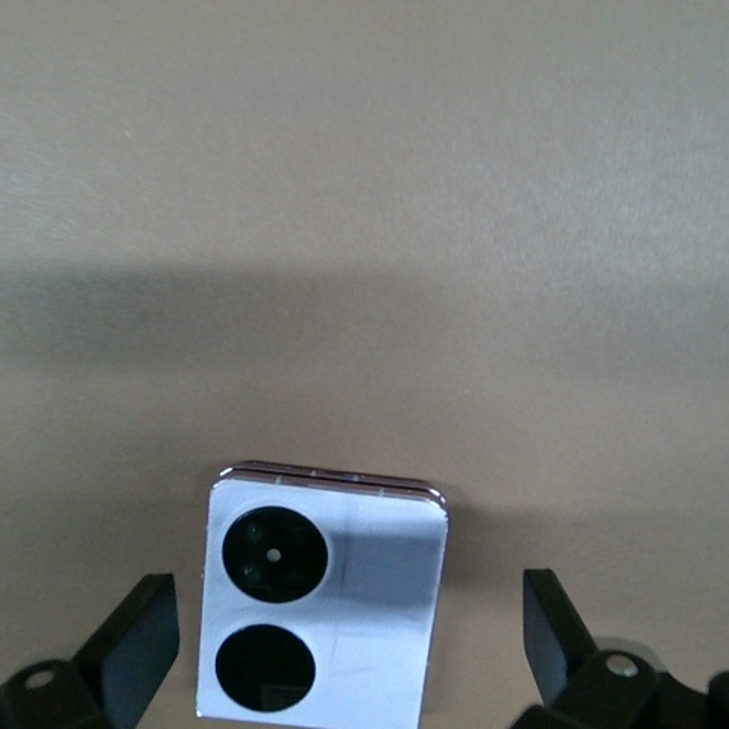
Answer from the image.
1. I want to point straight at the pale lilac phone at (x=357, y=593). In my camera view, up or down?
A: down
B: up
A
2. What is the projected distance from the fingertips to the pale lilac phone at (x=357, y=593) along the approach direction?
A: 0.016 meters
B: 0.032 meters
C: 0.066 meters
A
